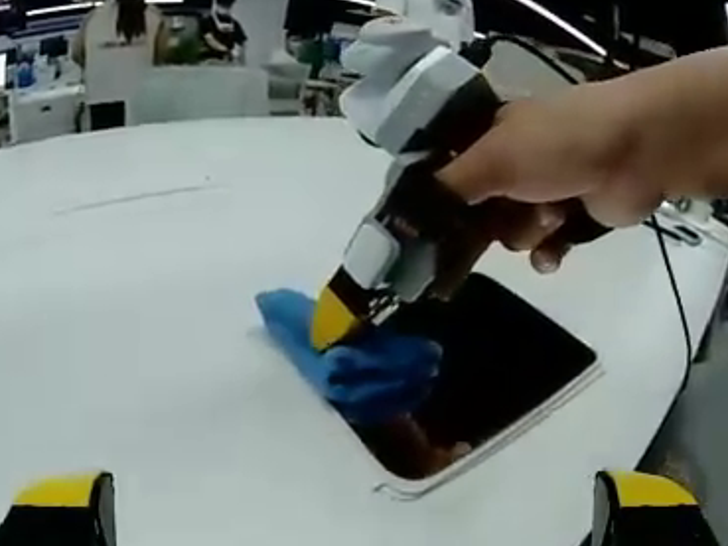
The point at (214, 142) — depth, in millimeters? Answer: Around 857 millimeters.
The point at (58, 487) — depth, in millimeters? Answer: Around 75 millimeters.
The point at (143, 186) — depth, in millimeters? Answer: Around 571 millimeters.
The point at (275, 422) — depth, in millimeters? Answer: Around 235 millimeters.
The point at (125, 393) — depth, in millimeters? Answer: Around 231 millimeters.
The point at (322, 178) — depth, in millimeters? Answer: Around 698 millimeters.
